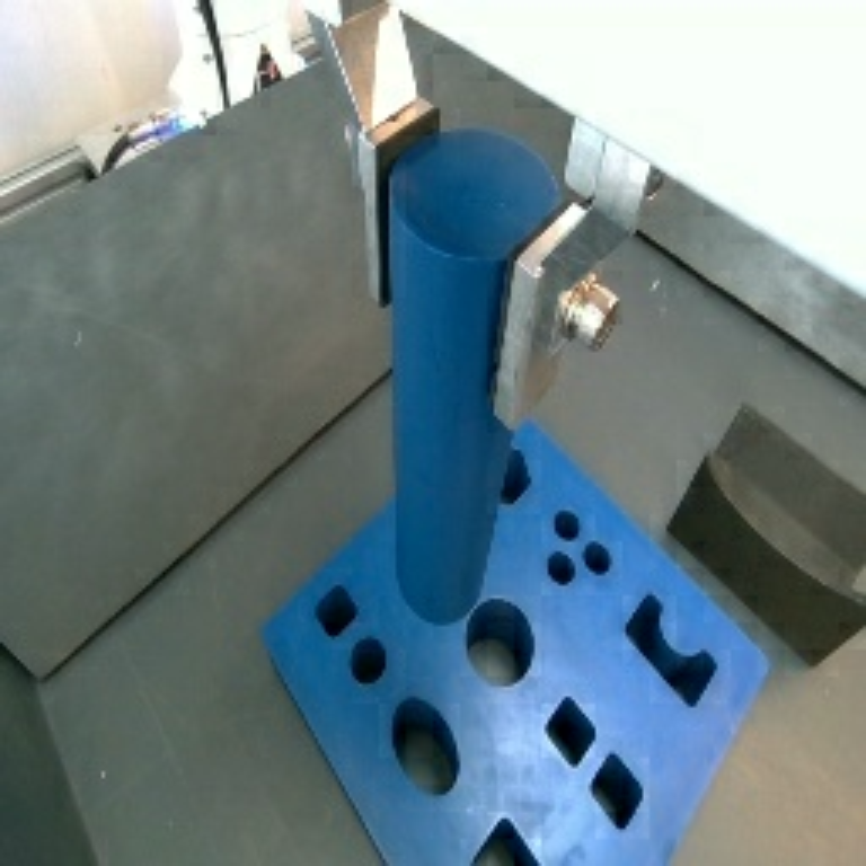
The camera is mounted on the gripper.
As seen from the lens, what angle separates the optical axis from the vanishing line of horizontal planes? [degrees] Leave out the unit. 52
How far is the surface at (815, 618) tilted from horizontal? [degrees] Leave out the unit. 89
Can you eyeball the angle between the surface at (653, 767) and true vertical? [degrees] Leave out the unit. 88
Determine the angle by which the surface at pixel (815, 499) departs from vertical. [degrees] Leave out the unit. 34
